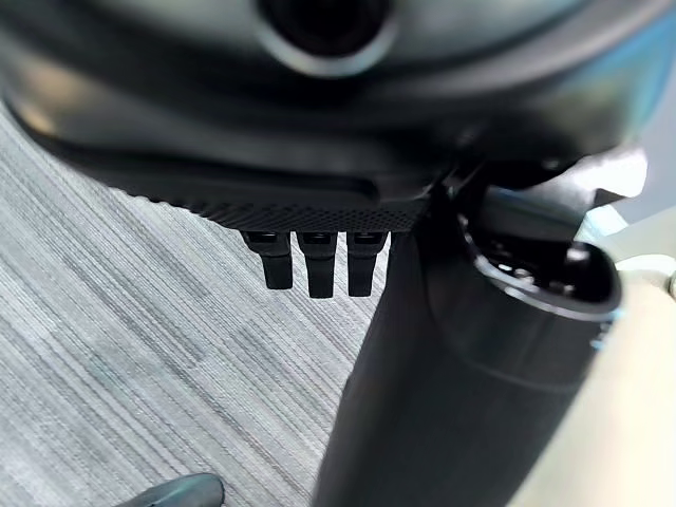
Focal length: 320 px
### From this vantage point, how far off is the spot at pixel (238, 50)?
47 millimetres

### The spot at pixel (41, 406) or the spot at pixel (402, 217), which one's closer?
The spot at pixel (402, 217)

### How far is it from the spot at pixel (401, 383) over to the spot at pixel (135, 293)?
625 millimetres

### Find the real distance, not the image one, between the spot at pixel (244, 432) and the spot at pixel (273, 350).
144 millimetres

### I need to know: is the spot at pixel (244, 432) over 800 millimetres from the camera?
Nope

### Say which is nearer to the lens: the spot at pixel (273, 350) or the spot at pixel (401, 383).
The spot at pixel (401, 383)

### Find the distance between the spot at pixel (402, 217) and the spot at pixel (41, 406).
694 millimetres

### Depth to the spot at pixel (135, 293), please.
562 millimetres

